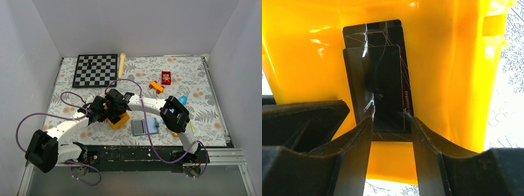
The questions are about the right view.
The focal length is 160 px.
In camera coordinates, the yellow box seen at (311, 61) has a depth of 117 mm.
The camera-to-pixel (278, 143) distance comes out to 88 mm.
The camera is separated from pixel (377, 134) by 174 mm.
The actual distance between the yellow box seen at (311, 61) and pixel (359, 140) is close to 69 mm.
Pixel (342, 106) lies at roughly 127 mm from the camera.
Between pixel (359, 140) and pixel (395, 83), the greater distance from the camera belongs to pixel (395, 83).
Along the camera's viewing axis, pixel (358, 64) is 148 mm out.
